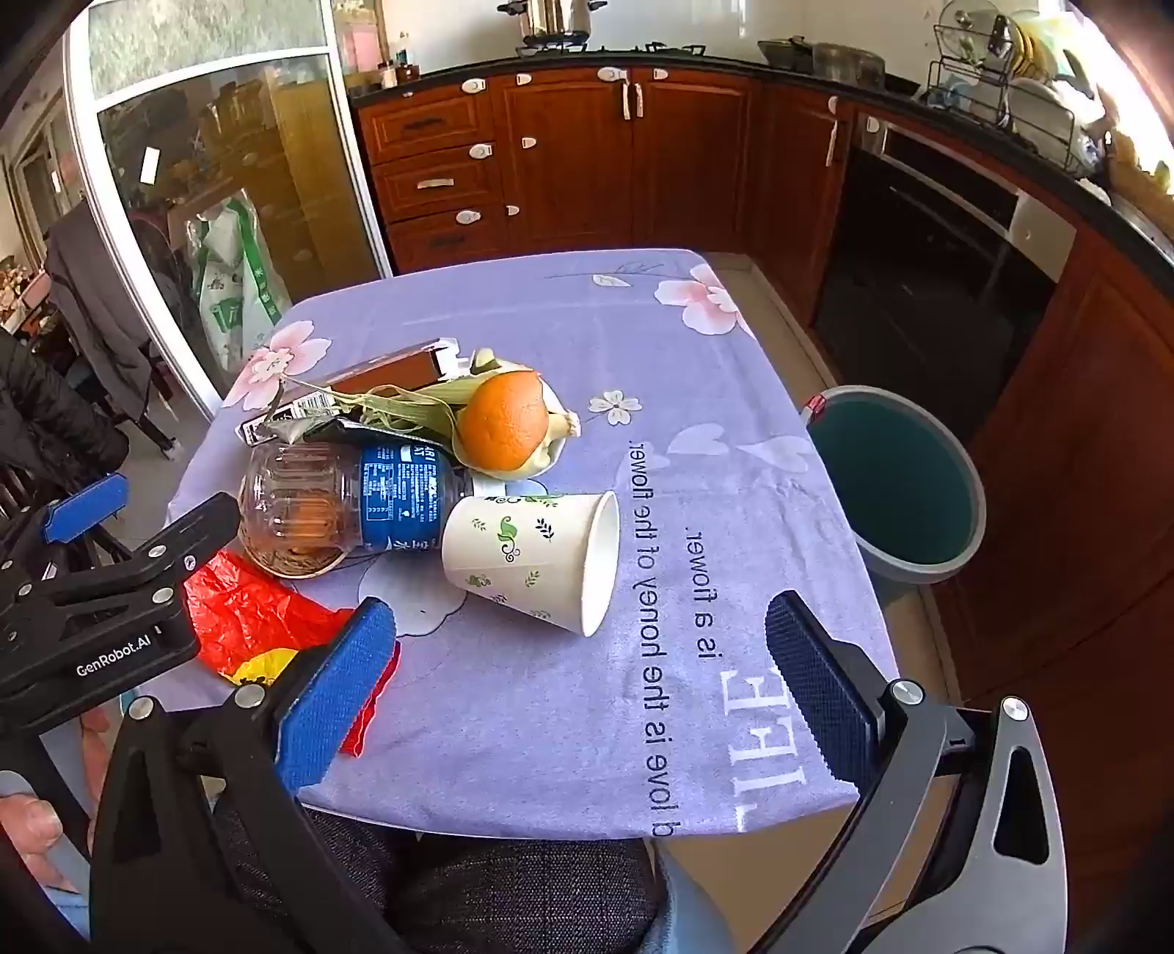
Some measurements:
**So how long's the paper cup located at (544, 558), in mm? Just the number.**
98

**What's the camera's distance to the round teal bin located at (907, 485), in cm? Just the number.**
45.7

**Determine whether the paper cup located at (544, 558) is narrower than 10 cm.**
yep

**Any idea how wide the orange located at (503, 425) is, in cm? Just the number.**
5.2

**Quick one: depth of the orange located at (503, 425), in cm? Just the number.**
24.3

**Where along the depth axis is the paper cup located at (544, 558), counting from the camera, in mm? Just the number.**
209

